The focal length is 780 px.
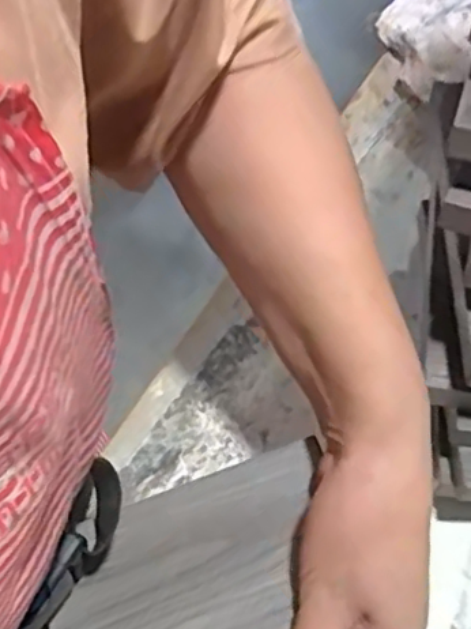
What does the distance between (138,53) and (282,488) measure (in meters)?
0.192

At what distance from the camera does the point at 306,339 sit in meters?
0.329

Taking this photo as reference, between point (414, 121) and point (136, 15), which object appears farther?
point (414, 121)

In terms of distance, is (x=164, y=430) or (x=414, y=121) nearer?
(x=164, y=430)

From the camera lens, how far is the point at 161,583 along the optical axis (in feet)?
1.123

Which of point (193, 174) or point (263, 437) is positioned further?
point (263, 437)

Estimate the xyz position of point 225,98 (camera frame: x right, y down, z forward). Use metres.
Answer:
(-0.005, -0.084, 0.328)

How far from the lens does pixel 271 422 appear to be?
1.463 ft

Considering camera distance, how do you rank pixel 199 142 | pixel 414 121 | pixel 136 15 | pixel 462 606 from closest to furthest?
pixel 136 15
pixel 199 142
pixel 462 606
pixel 414 121

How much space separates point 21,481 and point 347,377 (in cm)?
14.5

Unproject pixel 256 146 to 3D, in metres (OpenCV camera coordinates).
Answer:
(0.008, -0.066, 0.329)

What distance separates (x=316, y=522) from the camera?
31.4cm

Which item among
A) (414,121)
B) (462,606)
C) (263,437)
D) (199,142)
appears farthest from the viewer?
(414,121)

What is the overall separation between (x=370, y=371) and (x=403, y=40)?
435 millimetres

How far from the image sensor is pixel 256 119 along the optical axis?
32.7 cm

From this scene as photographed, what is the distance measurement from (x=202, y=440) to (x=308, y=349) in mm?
131

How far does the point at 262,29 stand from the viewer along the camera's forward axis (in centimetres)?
32.3

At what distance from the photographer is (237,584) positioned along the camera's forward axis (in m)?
0.334

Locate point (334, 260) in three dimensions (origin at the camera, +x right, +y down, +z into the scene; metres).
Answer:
(0.039, -0.020, 0.323)

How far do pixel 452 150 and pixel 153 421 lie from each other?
0.712 ft

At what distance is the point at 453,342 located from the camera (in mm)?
382

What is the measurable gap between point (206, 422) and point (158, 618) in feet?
0.445

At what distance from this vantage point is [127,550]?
35.5 cm
